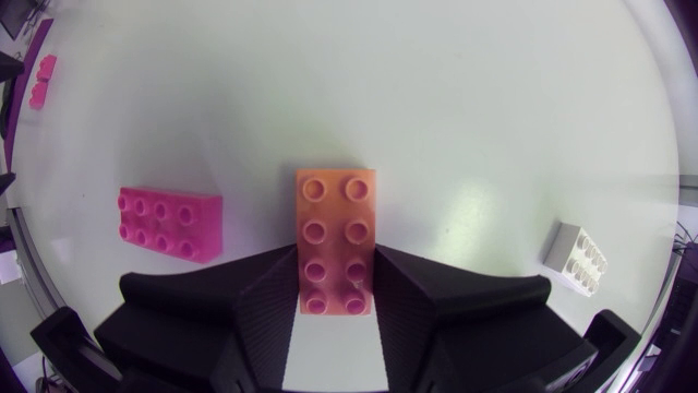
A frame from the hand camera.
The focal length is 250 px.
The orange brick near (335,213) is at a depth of 10.4 centimeters.
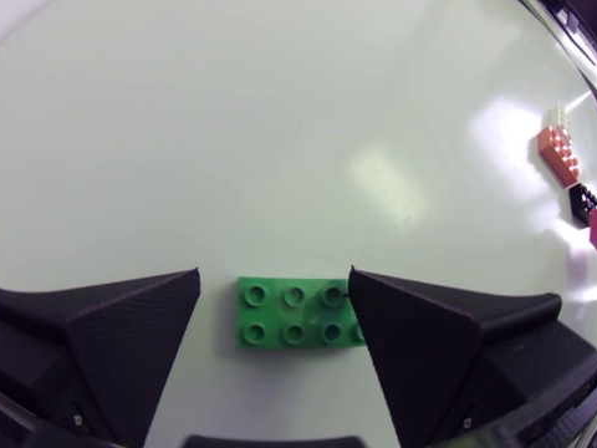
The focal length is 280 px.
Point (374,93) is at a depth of 17.5 centimeters.
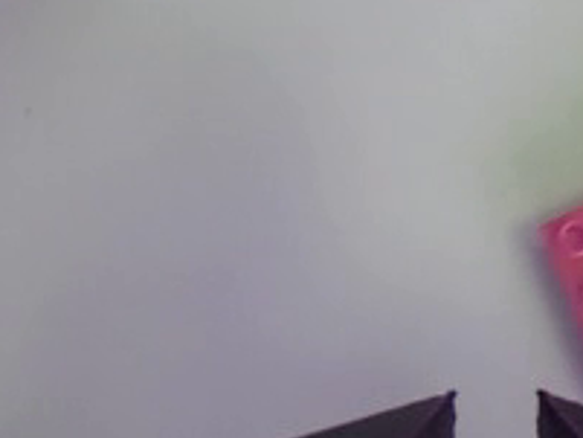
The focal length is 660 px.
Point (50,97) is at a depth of 29.1 centimeters.
